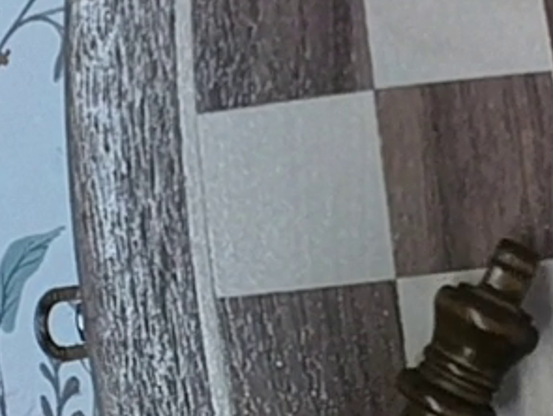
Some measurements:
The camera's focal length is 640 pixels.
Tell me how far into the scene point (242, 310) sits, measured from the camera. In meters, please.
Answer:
0.104 m
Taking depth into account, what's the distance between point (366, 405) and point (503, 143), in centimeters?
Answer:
4.8 cm
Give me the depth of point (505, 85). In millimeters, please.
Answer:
97 mm
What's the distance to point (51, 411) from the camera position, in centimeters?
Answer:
13.6 cm
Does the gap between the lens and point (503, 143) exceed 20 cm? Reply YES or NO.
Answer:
NO
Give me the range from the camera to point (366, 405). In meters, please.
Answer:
0.099 m
